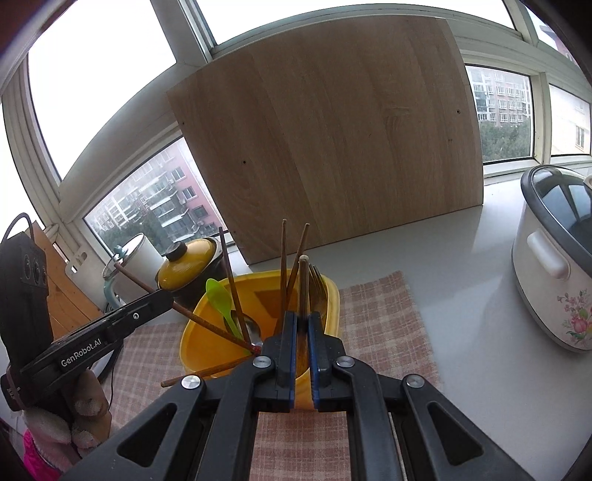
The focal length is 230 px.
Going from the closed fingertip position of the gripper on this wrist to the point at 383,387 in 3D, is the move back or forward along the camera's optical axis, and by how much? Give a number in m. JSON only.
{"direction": "back", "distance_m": 0.063}

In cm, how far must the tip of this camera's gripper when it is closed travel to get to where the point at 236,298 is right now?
12.4

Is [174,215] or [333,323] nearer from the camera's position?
[333,323]

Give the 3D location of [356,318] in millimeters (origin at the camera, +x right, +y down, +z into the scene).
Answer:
(82, 86, 303)

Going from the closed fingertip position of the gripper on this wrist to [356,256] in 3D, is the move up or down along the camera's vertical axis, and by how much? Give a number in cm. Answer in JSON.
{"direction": "up", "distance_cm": 3.7}

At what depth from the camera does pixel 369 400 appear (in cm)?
5.7

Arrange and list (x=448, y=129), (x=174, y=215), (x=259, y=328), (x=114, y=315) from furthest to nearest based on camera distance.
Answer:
1. (x=174, y=215)
2. (x=448, y=129)
3. (x=259, y=328)
4. (x=114, y=315)

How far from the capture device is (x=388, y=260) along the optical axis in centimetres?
36.7

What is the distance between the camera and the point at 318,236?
0.458 meters

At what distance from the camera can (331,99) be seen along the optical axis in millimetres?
305

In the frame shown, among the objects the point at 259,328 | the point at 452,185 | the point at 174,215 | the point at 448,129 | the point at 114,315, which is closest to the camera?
the point at 114,315

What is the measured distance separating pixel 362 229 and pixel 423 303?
0.207 meters

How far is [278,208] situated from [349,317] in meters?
0.237

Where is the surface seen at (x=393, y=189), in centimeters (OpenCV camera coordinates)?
(18.0, -12.7, 39.1)

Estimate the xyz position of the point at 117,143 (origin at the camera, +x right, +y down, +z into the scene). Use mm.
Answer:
(-418, -263, 352)

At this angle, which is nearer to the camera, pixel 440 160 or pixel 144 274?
pixel 440 160

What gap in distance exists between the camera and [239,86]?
0.955 feet

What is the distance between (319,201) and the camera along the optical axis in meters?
0.415

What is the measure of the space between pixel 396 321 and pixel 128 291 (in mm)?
564

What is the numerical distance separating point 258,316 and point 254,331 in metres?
0.020

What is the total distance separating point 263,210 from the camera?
0.427 metres

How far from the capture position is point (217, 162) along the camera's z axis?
14.60 inches

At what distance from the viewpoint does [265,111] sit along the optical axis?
1.048 feet

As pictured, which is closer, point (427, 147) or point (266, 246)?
point (427, 147)

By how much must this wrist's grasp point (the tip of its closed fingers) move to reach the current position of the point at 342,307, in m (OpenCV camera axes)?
(0.063, 0.038, 0.196)

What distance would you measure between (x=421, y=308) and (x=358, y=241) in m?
0.187

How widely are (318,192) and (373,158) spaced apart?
12.1cm
